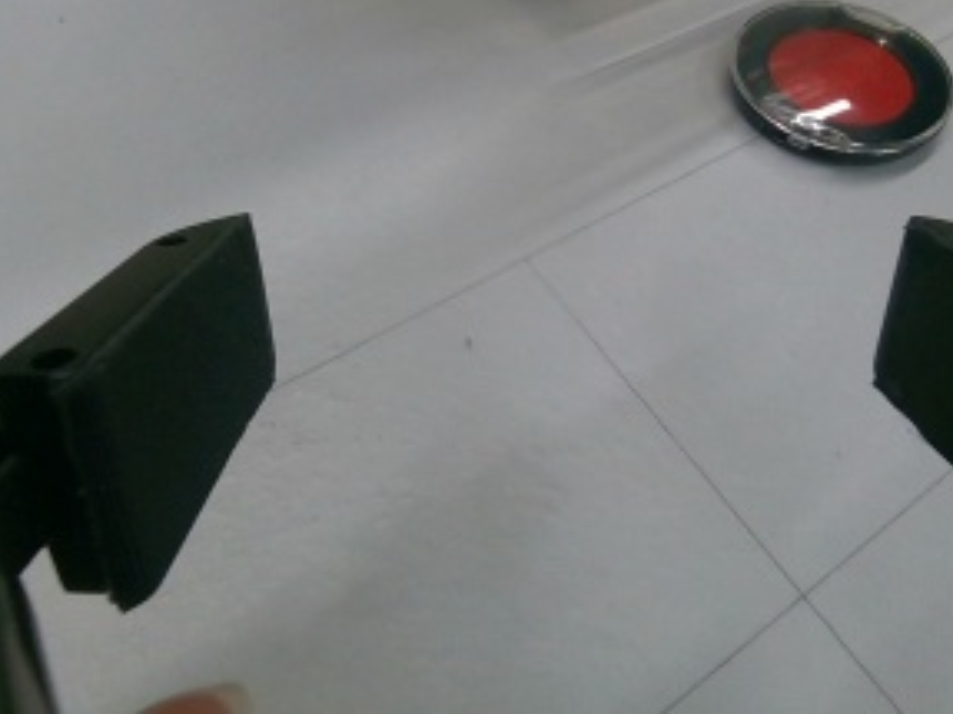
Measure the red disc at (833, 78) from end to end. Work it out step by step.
True size ≈ 4.0 cm
Edge pixels: (772, 78), (911, 78)
Size in the image = 911 - 772 = 139 px
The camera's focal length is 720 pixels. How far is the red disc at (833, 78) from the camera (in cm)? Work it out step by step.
Depth = focal length * true size / size in the image = 720 * 4.0 / 139 = 20.7 cm
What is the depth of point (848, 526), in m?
0.142
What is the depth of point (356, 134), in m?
0.194
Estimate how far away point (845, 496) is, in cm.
14.5
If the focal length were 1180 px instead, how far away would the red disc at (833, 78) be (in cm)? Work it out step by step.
Depth = focal length * true size / size in the image = 1180 * 4.0 / 139 = 34.0 cm
